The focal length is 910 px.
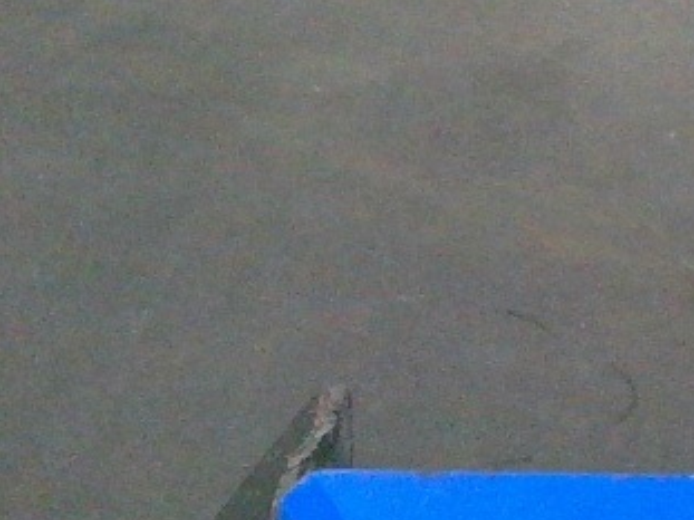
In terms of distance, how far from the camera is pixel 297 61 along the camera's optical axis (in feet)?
2.515

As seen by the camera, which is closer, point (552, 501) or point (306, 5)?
point (552, 501)

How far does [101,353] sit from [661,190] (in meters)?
0.385

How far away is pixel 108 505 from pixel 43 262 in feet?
0.617

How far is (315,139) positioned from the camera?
2.220 feet

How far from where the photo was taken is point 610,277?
55.3 cm

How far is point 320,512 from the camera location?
66 mm

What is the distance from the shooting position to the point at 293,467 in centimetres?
8.6

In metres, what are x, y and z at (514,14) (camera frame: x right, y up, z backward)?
(0.159, 0.234, -0.838)

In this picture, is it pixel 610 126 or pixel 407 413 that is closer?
pixel 407 413

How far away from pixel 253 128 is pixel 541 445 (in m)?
0.347

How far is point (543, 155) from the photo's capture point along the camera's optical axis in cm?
65.8

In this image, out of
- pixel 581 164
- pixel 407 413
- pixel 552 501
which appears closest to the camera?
pixel 552 501

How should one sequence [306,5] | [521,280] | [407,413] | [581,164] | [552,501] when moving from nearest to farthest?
[552,501], [407,413], [521,280], [581,164], [306,5]

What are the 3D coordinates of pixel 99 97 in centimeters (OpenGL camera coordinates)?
(-18.7, 12.6, -72.5)

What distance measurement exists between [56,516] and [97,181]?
26.3cm

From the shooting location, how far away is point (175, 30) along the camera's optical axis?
2.647ft

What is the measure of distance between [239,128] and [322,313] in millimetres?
212

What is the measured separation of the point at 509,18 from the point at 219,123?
1.009 ft

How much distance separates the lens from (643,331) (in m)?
0.516

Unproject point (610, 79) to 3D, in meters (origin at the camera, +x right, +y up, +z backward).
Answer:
(0.225, 0.156, -0.747)

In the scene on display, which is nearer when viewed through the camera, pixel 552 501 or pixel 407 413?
pixel 552 501

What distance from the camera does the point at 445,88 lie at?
2.410 ft
